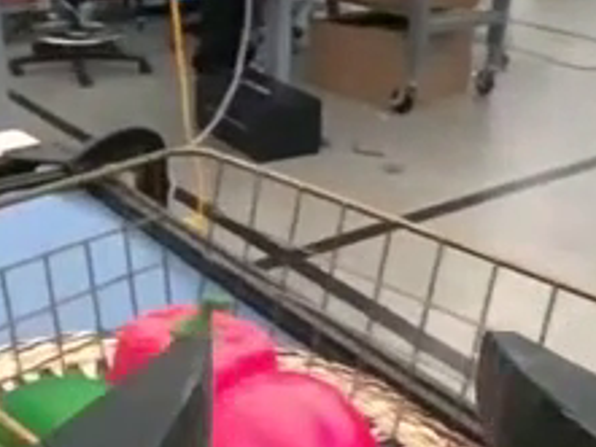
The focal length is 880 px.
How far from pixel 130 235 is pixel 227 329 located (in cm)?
26.8

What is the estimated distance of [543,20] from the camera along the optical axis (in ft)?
17.31

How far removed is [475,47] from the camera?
13.222 feet

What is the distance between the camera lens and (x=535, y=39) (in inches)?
195.44

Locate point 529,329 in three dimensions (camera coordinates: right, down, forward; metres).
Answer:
(0.573, 0.264, 2.192)

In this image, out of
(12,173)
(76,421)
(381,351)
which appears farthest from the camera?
(12,173)

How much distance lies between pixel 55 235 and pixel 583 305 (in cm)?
190.8

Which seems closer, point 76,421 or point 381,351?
point 76,421

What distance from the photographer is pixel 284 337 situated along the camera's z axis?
0.55 metres

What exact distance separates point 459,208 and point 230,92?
0.95 meters

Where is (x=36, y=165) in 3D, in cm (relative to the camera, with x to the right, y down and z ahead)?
(-22.6, -5.0, 74.2)

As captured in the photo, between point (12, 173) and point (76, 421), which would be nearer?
point (76, 421)

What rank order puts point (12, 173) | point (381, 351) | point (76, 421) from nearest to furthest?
point (76, 421)
point (381, 351)
point (12, 173)

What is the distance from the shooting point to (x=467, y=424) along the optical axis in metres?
0.46

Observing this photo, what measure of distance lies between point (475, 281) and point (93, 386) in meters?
2.07

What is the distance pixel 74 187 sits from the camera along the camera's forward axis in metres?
0.70

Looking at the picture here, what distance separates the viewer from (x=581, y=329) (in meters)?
2.20

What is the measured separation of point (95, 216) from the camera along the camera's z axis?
2.263ft

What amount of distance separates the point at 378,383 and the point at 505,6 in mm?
3706

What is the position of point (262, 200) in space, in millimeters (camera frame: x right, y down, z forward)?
(-112, -72, 2712)

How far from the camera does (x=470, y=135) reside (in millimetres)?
3472

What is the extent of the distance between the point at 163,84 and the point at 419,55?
3.630 feet
